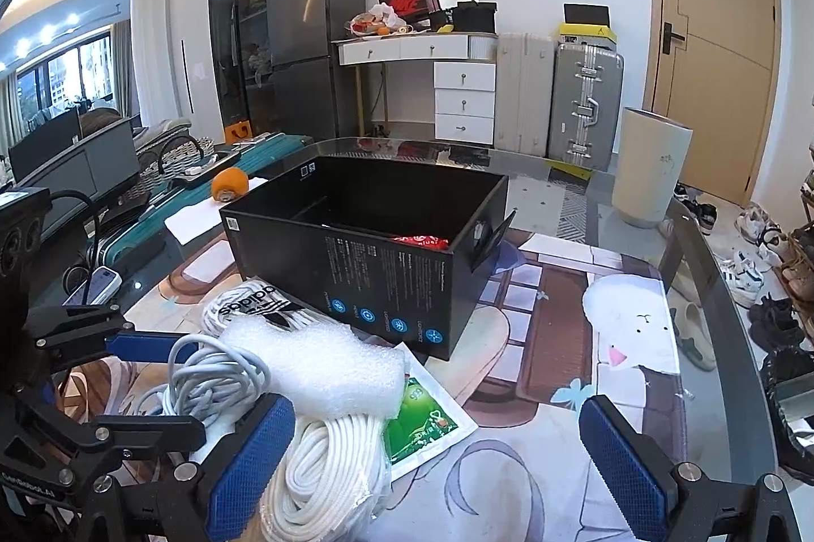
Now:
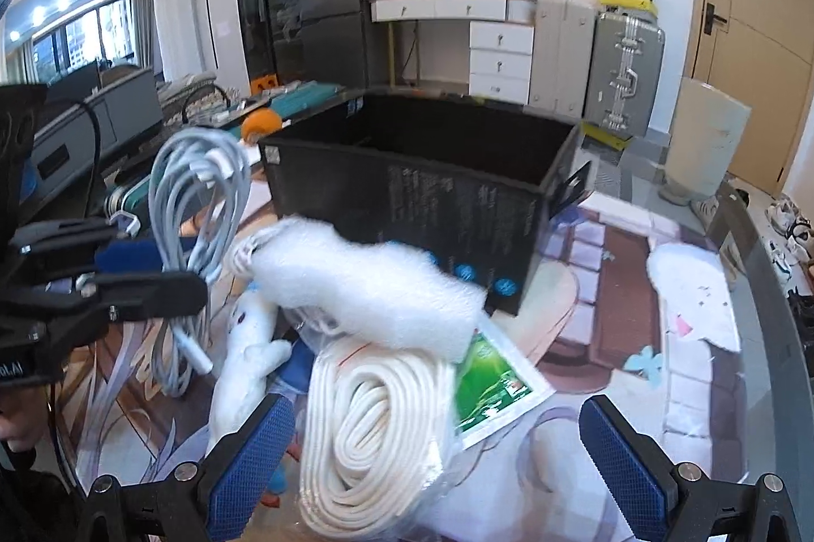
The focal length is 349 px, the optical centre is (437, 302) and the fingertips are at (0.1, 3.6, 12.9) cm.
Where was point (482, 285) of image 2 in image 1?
[406, 344]
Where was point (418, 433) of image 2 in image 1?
[350, 464]
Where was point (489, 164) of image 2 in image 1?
[422, 221]
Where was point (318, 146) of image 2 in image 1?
[269, 218]
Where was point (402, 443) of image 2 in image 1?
[337, 472]
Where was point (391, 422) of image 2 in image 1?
[329, 455]
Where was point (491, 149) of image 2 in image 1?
[430, 205]
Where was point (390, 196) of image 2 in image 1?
[330, 262]
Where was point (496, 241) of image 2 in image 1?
[419, 298]
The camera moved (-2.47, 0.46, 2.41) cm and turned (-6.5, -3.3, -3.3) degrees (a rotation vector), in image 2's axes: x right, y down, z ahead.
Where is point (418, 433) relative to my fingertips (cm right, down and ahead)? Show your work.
Same point in image 1: (350, 464)
Lens distortion: too large to triangulate
Depth: about 11.2 cm
Right of the camera: about -0.7 cm
Down from the camera: about 4.4 cm
Offset = (right, down, depth) - fingertips = (-0.7, 4.4, 11.2) - (0.1, 3.6, 12.9) = (-0.8, 0.8, -1.7) cm
Is that point where the fingertips would close? yes
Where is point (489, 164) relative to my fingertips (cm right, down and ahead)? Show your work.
Same point in image 1: (422, 221)
Lens distortion: too large to triangulate
Depth: about 24.3 cm
Right of the camera: about 3.9 cm
Down from the camera: about -10.3 cm
Offset = (right, down, depth) - fingertips = (3.9, -10.3, 24.3) - (0.1, 3.6, 12.9) = (3.8, -13.9, 11.4) cm
Is that point where the fingertips would close? no
